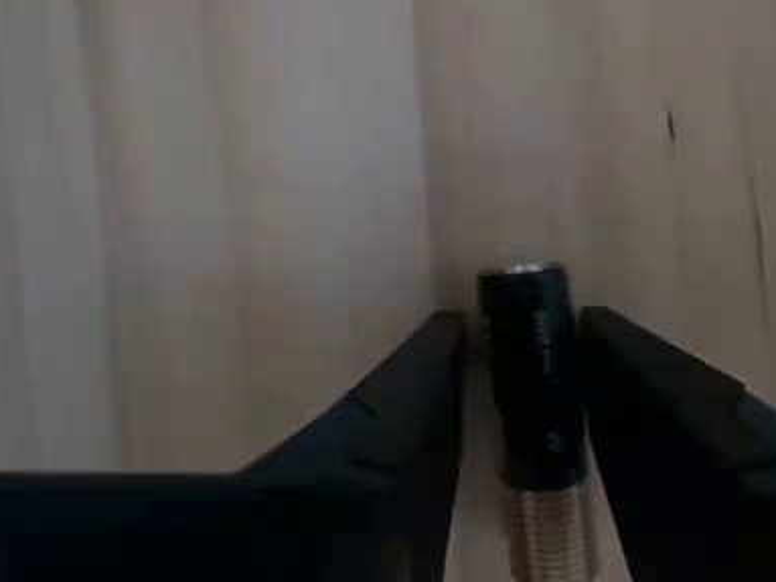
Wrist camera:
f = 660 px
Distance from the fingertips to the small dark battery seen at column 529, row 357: 0.017 m.
